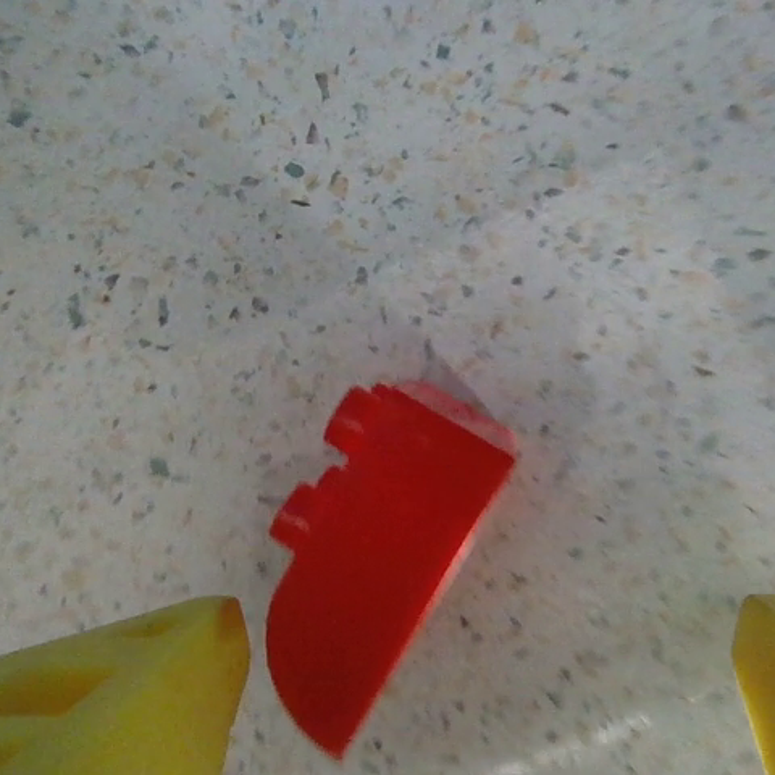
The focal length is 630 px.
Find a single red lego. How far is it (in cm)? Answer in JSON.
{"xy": [385, 557], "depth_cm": 8.2}
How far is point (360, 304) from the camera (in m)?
0.112
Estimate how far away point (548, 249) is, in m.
0.111
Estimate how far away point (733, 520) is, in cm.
11.2
